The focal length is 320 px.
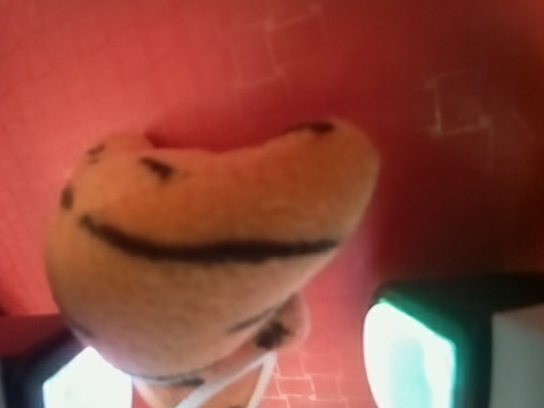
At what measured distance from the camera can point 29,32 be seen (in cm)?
7.7

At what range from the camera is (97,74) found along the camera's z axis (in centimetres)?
7.8

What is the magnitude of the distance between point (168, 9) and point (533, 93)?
3.27 inches

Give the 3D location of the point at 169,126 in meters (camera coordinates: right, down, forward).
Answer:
(-0.026, -0.020, 0.080)

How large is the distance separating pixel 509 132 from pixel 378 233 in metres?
0.036

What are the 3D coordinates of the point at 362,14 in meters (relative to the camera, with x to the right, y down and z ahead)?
(0.019, -0.040, 0.066)

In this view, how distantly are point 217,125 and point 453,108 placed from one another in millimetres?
54

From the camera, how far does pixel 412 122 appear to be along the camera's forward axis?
2.82 inches

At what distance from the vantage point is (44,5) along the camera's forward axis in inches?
2.93

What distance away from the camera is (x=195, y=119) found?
0.078m

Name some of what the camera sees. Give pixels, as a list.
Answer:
- plush tiger (209, 245)

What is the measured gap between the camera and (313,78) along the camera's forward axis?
0.072 meters

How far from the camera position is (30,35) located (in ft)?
0.254

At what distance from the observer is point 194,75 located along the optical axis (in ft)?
0.246
